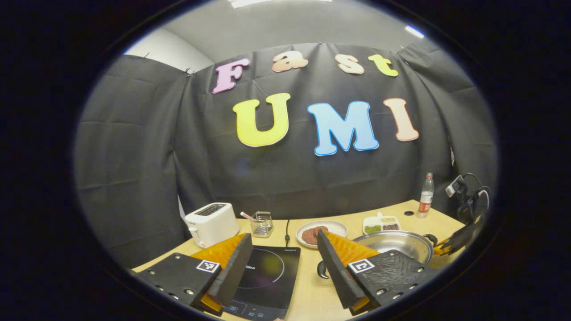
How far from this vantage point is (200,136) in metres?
0.79

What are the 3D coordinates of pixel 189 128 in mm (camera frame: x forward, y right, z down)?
(803, -667, -277)

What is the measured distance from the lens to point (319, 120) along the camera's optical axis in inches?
28.02

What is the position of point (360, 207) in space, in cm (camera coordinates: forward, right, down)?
(68.1, 41.6, 27.7)

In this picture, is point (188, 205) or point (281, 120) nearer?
point (281, 120)

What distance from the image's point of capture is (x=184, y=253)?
0.36 meters

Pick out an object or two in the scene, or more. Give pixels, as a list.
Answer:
- cooktop (263, 281)
- pot (395, 244)

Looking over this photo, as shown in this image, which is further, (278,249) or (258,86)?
(258,86)

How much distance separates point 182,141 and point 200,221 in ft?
2.37

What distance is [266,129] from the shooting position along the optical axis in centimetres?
75.6

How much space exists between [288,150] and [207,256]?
68.5cm

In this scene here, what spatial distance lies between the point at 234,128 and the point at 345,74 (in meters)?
0.80

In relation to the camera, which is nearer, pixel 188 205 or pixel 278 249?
pixel 278 249

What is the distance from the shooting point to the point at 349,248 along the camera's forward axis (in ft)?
0.32

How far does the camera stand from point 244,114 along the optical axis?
761 mm

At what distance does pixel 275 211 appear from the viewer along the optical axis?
75.9 cm

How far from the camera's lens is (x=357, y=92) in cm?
67.3

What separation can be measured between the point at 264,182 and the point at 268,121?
38.2cm
